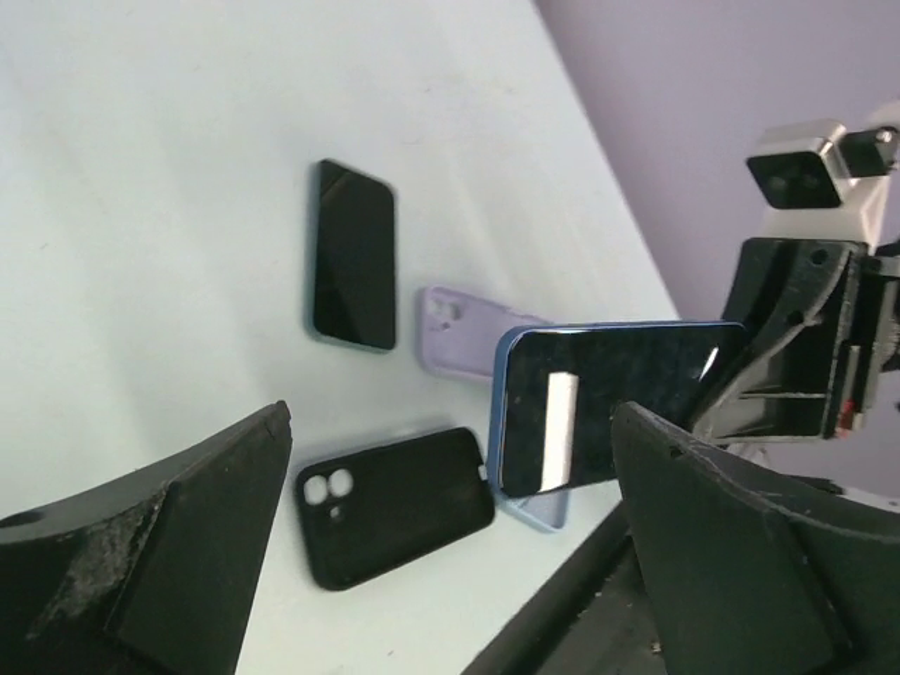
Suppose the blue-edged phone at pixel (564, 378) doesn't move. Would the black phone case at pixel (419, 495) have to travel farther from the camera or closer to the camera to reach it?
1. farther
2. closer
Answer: 2
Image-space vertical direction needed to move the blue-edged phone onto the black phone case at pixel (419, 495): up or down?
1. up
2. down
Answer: 2
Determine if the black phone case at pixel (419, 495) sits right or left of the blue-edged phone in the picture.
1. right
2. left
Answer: 2
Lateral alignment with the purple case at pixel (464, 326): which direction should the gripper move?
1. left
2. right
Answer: 2
